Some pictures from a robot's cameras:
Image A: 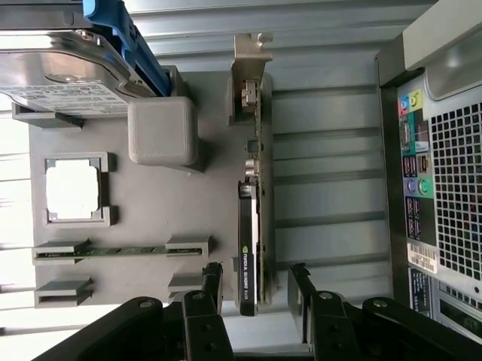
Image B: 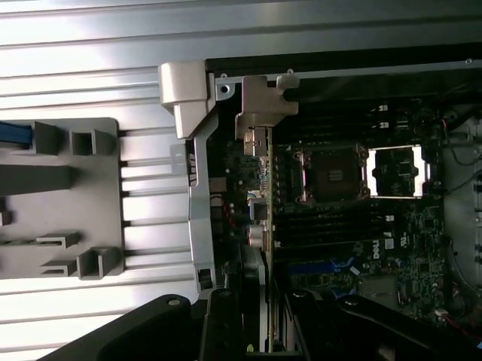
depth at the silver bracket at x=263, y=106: 13.1 cm
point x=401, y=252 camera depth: 38.4 cm
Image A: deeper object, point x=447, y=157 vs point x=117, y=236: Point x=117, y=236
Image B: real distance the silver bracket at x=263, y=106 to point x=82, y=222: 34.5 cm
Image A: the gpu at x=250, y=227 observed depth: 19.3 cm
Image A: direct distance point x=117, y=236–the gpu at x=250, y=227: 14.0 cm
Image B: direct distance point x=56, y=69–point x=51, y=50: 2.5 cm
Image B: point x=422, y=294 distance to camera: 38.9 cm
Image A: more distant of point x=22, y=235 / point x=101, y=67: Point x=22, y=235
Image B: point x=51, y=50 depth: 37.7 cm
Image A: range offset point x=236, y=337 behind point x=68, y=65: 13.6 cm
